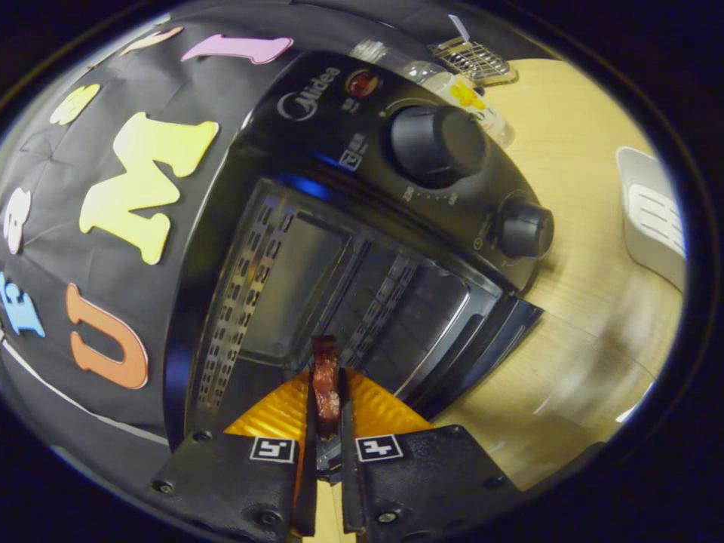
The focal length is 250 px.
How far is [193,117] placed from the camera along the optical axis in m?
0.30

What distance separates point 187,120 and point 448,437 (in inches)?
24.23

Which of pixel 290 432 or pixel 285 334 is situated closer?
pixel 290 432

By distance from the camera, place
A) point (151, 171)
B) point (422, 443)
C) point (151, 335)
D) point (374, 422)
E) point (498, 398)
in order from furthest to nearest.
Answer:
point (151, 335), point (151, 171), point (498, 398), point (374, 422), point (422, 443)

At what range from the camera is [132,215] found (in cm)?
30.7

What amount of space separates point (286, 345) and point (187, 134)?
523 mm

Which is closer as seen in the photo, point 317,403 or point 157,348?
point 317,403

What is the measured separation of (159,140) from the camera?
11.34 inches

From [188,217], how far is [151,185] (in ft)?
0.42

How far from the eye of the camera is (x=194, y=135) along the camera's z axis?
1.040ft

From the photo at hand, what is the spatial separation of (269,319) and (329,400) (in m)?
0.32

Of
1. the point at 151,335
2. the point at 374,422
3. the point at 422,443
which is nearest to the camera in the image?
the point at 422,443

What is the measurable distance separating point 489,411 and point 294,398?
16.3cm

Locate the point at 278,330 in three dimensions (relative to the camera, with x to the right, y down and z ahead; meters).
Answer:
(-0.144, 0.119, 0.393)

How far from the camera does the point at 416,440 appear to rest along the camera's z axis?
0.212 ft

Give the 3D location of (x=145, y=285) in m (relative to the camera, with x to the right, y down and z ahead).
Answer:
(-0.432, 0.029, 0.340)

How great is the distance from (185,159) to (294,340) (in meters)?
0.46

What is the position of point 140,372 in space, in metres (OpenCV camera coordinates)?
(-0.541, 0.291, 0.356)

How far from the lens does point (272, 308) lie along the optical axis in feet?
1.26

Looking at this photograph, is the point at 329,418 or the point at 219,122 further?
the point at 219,122

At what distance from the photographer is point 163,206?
13.17 inches

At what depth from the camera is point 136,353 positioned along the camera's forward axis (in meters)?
0.35

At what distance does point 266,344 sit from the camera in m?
0.39
